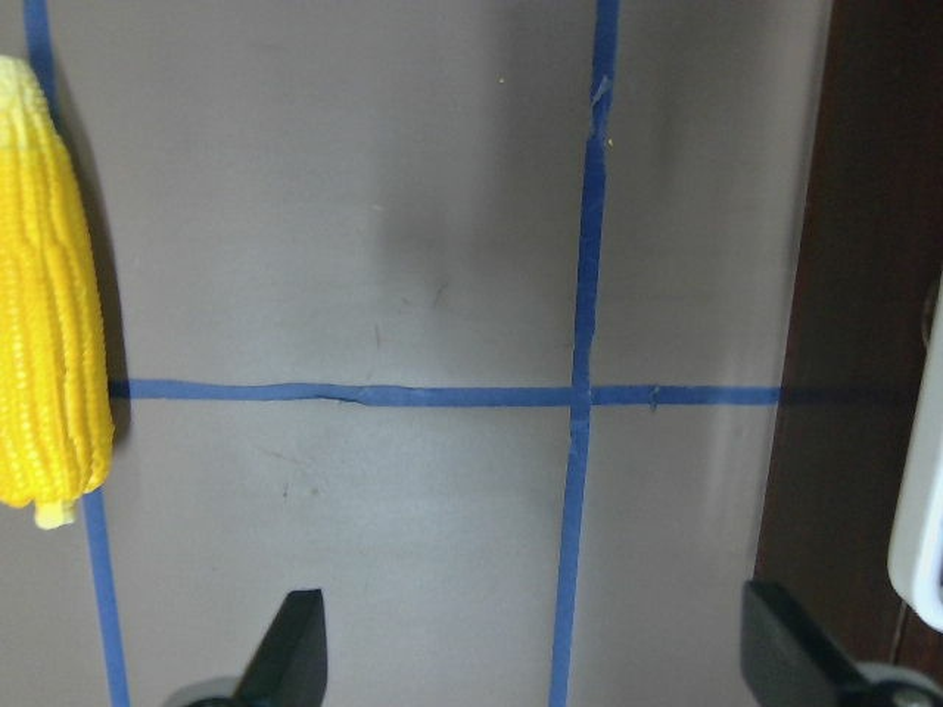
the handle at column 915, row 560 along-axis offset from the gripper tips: 3.4 cm
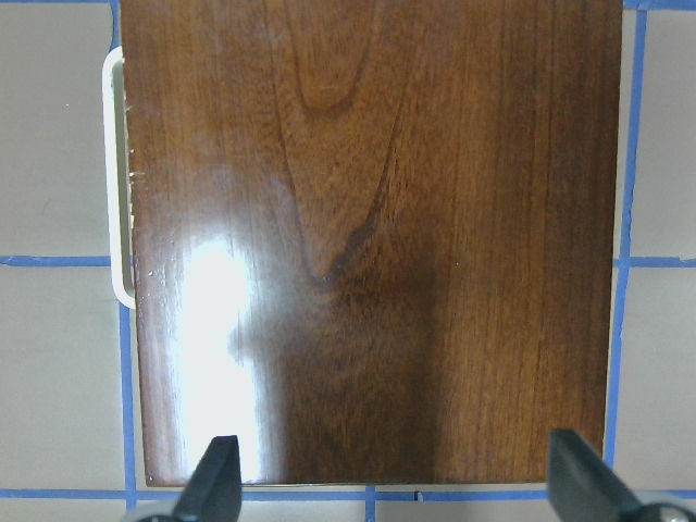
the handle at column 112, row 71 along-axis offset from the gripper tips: 16.9 cm
